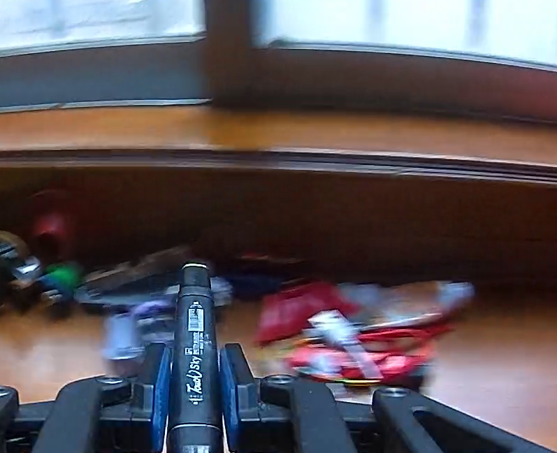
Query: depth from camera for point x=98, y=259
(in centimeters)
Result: From the viewpoint of this photo, point x=98, y=259 is 37.2 cm away.
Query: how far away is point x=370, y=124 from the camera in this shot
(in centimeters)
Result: Looking through the camera, point x=370, y=124 is about 39.1 cm away.
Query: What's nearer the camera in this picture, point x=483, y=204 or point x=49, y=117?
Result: Between point x=483, y=204 and point x=49, y=117, the one that comes first in depth is point x=483, y=204.
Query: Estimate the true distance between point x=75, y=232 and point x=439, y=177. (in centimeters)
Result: The real-world distance between point x=75, y=232 and point x=439, y=177 is approximately 25.7 cm.
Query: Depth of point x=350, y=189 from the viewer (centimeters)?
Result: The camera sees point x=350, y=189 at a depth of 34.5 cm.
